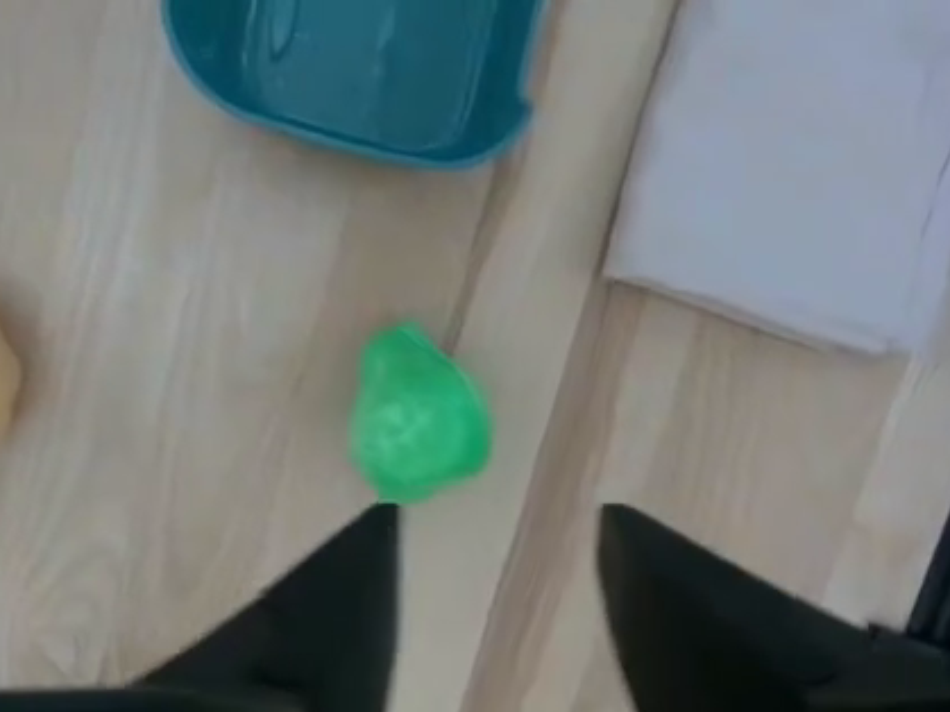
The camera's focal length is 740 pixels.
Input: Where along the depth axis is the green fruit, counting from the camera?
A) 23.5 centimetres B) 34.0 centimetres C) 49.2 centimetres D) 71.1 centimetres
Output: A)
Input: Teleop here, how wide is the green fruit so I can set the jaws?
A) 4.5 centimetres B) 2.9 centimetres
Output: A)
